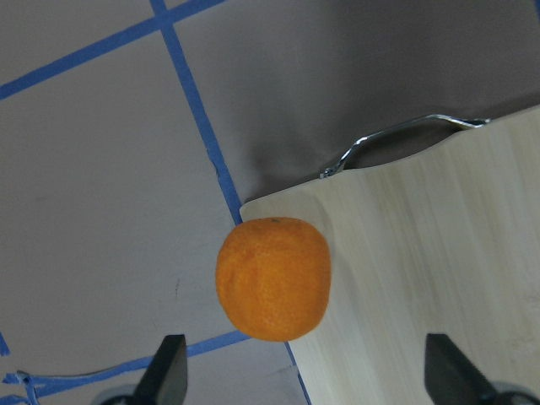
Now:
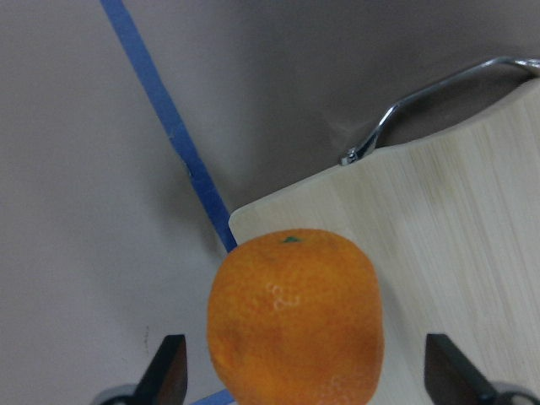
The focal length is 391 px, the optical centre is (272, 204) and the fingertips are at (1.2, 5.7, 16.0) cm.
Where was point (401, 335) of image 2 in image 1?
[355, 304]
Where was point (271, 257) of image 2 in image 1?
[258, 228]
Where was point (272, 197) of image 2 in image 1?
[271, 196]
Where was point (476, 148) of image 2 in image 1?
[413, 176]
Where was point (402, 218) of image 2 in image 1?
[358, 219]
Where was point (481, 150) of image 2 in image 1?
[417, 177]
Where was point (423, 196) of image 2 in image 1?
[374, 205]
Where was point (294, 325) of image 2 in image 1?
[266, 267]
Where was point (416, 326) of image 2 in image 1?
[366, 299]
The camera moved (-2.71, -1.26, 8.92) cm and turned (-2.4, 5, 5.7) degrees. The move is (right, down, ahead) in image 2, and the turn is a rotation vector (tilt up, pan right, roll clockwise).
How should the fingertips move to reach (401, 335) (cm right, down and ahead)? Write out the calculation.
Same point in image 1: (355, 304)
Lens distortion: small
Without the rotation = (355, 304) rotated by (2.4, -5, -5.7) degrees = (328, 279)
Disparity in x = 328 - 401 = -73 px
Pixels from centre = 328 - 272 = 56 px
Depth = (focal length · move right - pixels from centre · move ahead) / disparity = (391 · (-2.71) - 56 · 8.92) / (-73) = (-1059.61 - 499.52) / (-73) = -1559.13 / (-73) = 21.4 cm
Right of the camera = (x - centre x) · depth / focal length = (401 - 272) · 21.4 / 391 = 7.1 cm
Down from the camera = (y - centre y) · depth / focal length = (335 - 204) · 21.4 / 391 = 7.2 cm
From the fingertips = (right, down, depth) - fingertips = (7.1, 7.2, 21.4) - (1.2, 5.7, 16.0) = (5.9, 1.5, 5.4) cm
Between the fingers? no
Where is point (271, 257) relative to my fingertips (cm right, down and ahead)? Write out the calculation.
Same point in image 1: (258, 228)
Lens distortion: small
Without the rotation = (258, 228) rotated by (2.4, -5, -5.7) degrees = (225, 215)
Disparity in x = 225 - 271 = -46 px
Pixels from centre = 225 - 272 = -47 px
Depth = (focal length · move right - pixels from centre · move ahead) / disparity = (391 · (-2.71) - (-47) · 8.92) / (-46) = (-1059.61 - (-419.24)) / (-46) = -640.37 / (-46) = 13.9 cm
Right of the camera = (x - centre x) · depth / focal length = (271 - 272) · 13.9 / 391 = 0.0 cm
Down from the camera = (y - centre y) · depth / focal length = (257 - 204) · 13.9 / 391 = 1.9 cm
From the fingertips = (right, down, depth) - fingertips = (0.0, 1.9, 13.9) - (1.2, 5.7, 16.0) = (-1.2, -3.8, -2.1) cm
Between the fingers? no
